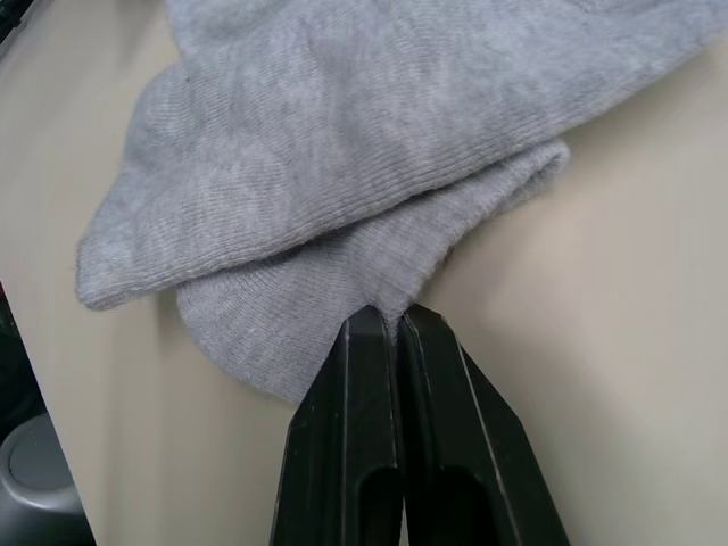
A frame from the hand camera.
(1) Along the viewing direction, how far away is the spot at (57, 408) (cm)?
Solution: 13.8
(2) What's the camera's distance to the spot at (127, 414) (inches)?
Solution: 5.1
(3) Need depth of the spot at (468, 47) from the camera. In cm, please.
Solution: 8.9
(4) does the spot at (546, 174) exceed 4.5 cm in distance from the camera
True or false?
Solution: true
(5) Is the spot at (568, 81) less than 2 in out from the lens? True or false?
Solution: false
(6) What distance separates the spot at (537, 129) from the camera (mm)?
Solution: 82
